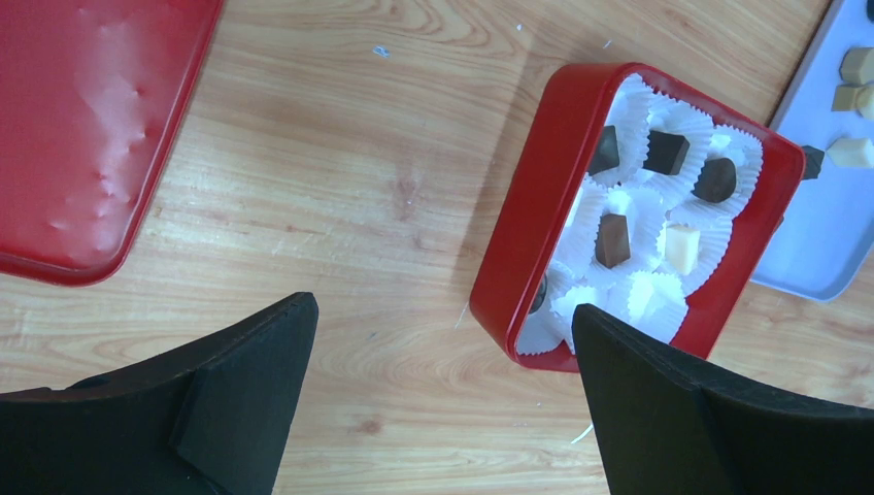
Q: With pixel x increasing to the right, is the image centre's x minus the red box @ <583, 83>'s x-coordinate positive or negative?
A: negative
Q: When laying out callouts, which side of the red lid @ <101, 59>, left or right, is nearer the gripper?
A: right
